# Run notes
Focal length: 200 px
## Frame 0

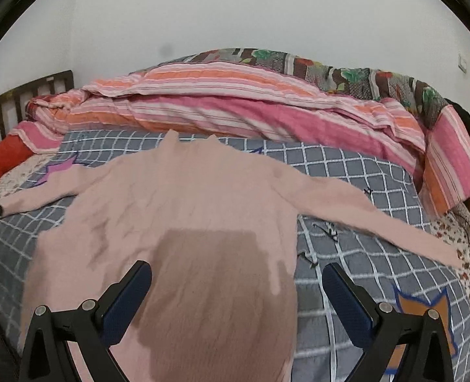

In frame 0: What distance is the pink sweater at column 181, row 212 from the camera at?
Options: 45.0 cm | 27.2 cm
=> 27.2 cm
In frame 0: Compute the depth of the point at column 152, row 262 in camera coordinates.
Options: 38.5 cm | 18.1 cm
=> 18.1 cm
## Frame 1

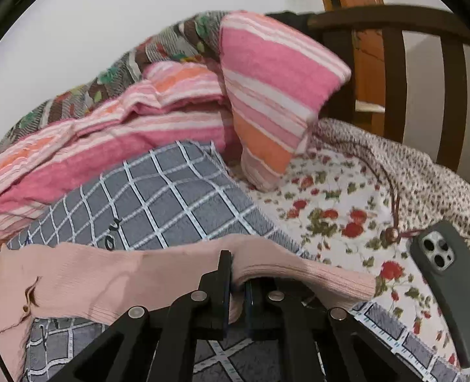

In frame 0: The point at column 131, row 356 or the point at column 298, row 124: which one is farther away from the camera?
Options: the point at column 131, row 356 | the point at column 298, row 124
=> the point at column 298, row 124
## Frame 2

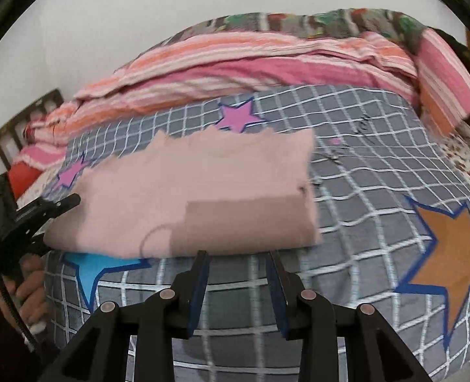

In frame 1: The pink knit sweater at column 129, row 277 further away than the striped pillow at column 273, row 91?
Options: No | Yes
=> No
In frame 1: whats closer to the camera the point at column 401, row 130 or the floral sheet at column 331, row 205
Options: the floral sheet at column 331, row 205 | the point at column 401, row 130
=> the floral sheet at column 331, row 205
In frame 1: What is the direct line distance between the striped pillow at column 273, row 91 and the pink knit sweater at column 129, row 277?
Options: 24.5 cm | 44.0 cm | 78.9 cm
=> 24.5 cm
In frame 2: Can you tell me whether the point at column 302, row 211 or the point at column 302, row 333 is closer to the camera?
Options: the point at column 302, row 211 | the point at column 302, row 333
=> the point at column 302, row 333
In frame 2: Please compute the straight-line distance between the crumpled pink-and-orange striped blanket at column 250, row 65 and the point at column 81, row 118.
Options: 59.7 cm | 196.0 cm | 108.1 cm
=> 59.7 cm
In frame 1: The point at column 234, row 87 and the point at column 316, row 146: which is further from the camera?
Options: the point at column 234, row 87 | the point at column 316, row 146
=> the point at column 316, row 146
